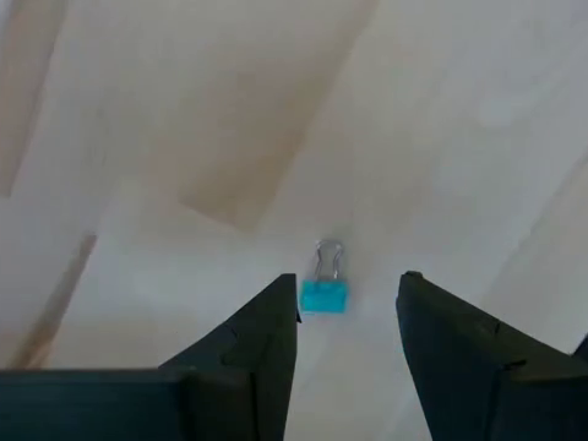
Measured from the camera, the spot at pixel (14, 398) is 37 mm away.
Measured in 3D, the distance from the blue binder clip seen at (324, 294) to the spot at pixel (175, 286) is 51 mm.
The range from the camera to the spot at pixel (132, 140) is 123 mm.
The distance separating the spot at pixel (473, 53) and the spot at pixel (132, 140) is roughly 108 mm.
